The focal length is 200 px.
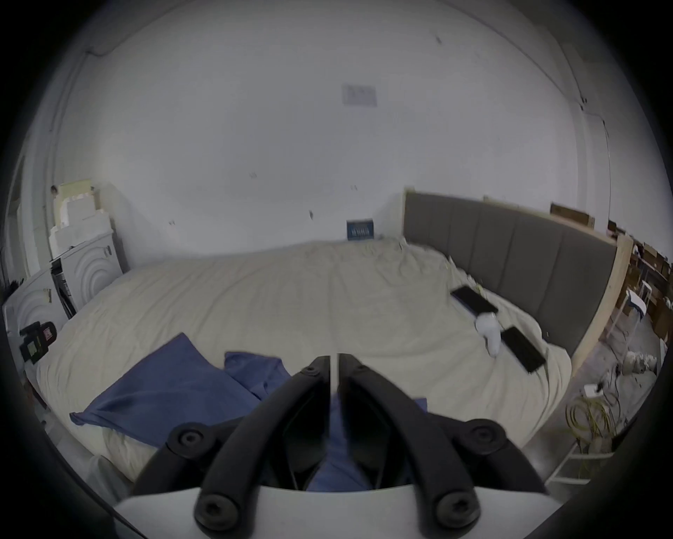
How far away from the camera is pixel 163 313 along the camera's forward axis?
1.681ft

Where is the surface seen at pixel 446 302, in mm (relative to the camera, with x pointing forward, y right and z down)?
(539, 329, 97)

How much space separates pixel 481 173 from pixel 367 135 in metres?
1.02

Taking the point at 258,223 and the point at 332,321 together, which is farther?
the point at 258,223

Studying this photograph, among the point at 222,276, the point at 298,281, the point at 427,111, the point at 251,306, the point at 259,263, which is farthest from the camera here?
the point at 427,111

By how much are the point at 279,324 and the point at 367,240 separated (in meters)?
0.83

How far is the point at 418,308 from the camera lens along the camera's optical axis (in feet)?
1.74

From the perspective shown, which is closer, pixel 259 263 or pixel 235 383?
pixel 235 383

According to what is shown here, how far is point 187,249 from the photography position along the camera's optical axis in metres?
1.12

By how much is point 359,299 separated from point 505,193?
1.85 metres

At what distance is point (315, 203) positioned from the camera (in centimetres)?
116.3

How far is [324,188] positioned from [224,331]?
0.96 meters

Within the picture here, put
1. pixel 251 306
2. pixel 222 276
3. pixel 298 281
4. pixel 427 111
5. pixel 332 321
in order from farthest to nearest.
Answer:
1. pixel 427 111
2. pixel 222 276
3. pixel 298 281
4. pixel 251 306
5. pixel 332 321

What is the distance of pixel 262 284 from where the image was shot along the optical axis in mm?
705

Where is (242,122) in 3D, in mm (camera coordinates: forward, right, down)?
(893, -569, -886)

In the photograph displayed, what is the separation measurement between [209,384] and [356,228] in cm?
114.2

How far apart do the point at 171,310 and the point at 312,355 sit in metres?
0.55

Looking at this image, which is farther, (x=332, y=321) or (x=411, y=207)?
(x=411, y=207)

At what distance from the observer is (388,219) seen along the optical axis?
127.0cm

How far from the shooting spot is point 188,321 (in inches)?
19.28

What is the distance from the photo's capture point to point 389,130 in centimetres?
103.8

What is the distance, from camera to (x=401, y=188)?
3.939ft

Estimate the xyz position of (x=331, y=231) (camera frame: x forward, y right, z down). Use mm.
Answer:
(1245, -36, -246)
